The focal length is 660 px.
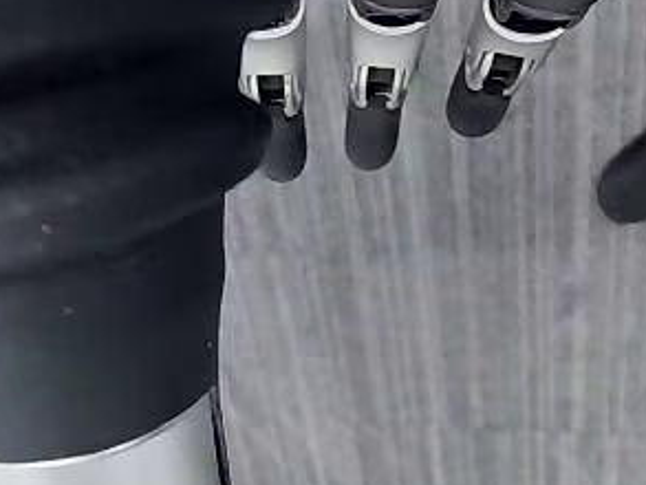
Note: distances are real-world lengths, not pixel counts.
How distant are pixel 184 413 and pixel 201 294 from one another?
1.3 centimetres

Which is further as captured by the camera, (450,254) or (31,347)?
(450,254)

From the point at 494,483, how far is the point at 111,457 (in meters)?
0.796

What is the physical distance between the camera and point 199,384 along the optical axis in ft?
0.233

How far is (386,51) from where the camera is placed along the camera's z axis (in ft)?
0.535

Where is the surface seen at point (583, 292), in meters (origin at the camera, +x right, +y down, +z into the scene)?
(0.254, 0.050, 0.672)

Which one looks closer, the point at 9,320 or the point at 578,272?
the point at 9,320

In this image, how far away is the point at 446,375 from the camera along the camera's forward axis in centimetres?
74.8

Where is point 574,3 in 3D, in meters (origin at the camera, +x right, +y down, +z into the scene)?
(0.040, -0.038, 0.119)

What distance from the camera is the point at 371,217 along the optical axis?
70.6 cm

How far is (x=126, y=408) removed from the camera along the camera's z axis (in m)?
0.064

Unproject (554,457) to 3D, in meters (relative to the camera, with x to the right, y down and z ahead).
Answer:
(0.261, 0.243, 0.744)

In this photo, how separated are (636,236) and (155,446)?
2.140 feet

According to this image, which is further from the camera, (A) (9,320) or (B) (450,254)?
(B) (450,254)

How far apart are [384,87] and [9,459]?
13.6 centimetres

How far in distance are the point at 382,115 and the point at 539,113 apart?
485mm

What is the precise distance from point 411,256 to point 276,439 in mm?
321

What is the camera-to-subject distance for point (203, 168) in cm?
6.2

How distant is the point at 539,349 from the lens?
706 mm

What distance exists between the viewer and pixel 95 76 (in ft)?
0.174

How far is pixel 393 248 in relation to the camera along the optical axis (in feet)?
2.337
